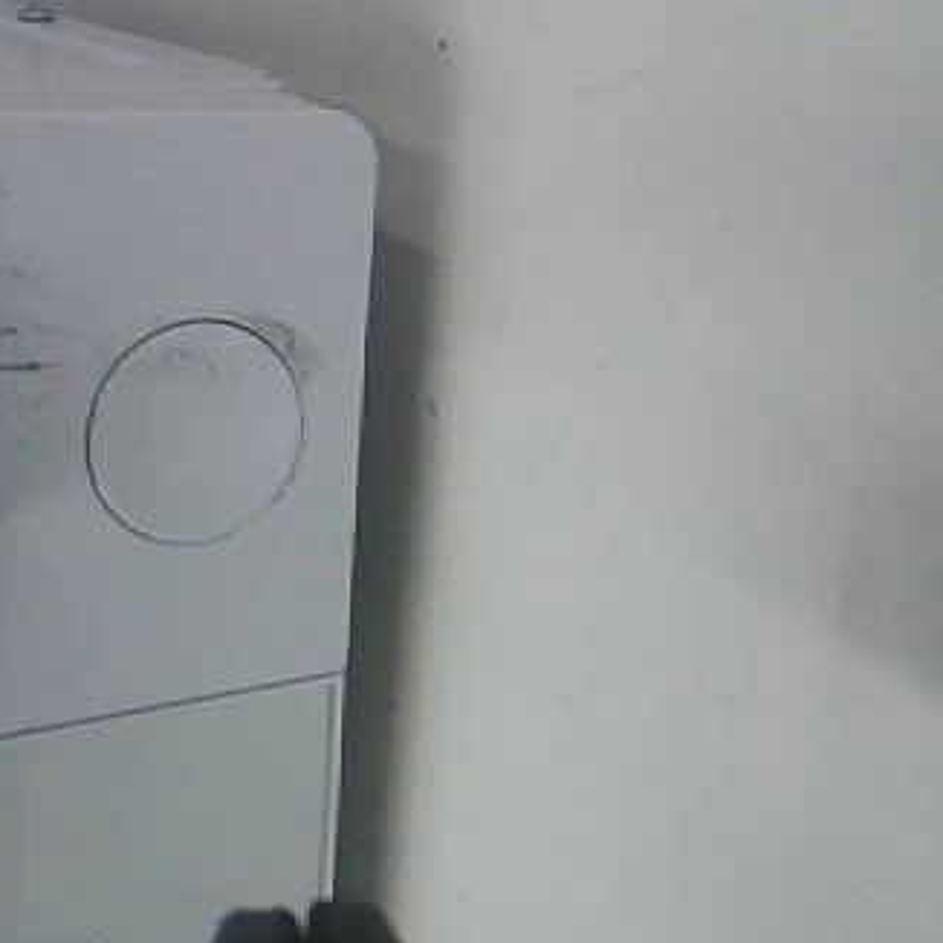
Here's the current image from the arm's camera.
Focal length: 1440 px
Input: Depth reading at the button seen at [198, 429]?
[A] 46cm [B] 22cm [C] 97cm
Output: B
Input: Does the button seen at [198, 429] fit in 8cm of space side to side?
[A] No [B] Yes
Output: B
